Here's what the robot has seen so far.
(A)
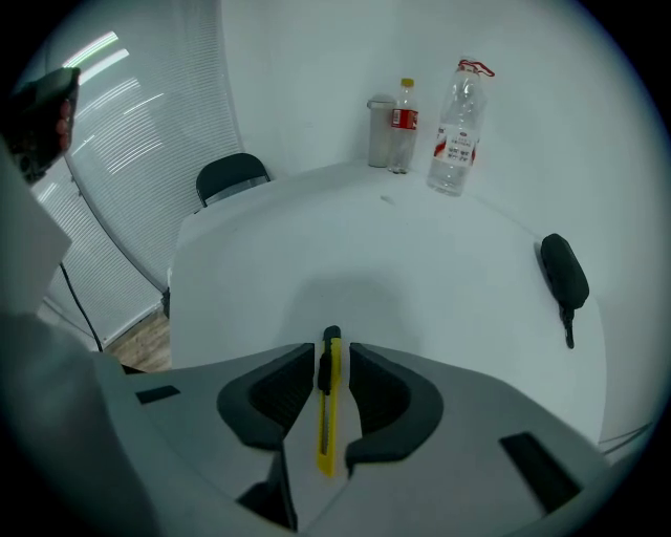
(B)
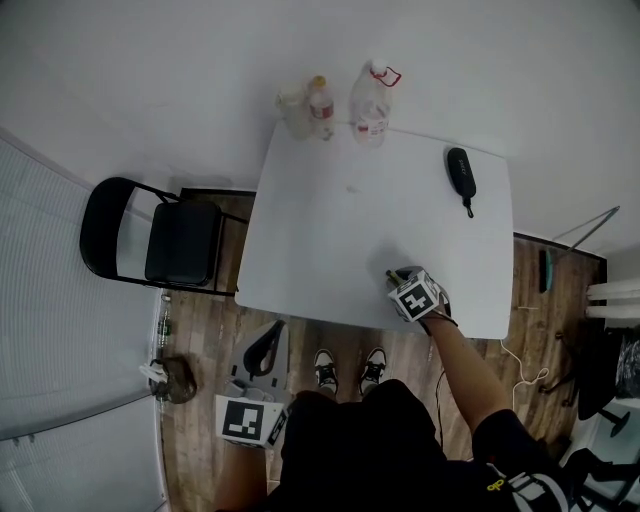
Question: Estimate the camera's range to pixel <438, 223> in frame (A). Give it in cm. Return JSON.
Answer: {"result_cm": 24.6}

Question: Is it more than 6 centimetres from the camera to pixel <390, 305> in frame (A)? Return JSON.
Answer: {"result": true}

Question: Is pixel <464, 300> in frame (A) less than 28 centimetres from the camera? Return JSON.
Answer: {"result": true}

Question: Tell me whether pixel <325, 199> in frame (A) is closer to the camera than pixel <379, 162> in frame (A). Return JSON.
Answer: {"result": true}

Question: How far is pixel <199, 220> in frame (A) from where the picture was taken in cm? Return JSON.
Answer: {"result_cm": 30.7}

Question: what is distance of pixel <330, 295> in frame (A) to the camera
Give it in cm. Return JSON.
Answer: {"result_cm": 16.5}

